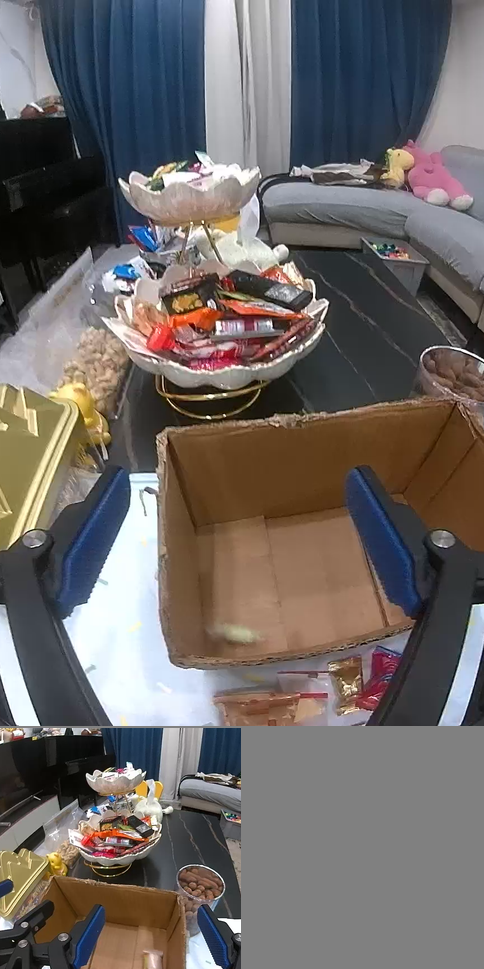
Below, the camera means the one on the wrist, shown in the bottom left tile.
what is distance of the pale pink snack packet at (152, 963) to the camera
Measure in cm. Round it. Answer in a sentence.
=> The camera sees the pale pink snack packet at (152, 963) at a depth of 22 cm.
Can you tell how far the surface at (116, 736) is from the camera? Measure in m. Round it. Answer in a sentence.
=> The estimated depth of the surface at (116, 736) from the camera is 2.01 m.
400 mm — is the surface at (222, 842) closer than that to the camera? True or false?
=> False
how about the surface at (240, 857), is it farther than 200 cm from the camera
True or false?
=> False
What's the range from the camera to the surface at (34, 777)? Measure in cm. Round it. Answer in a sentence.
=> From the viewpoint of this photo, the surface at (34, 777) is 141 cm away.
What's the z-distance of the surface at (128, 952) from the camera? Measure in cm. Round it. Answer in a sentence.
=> Measured from the camera, the surface at (128, 952) is 27 cm away.
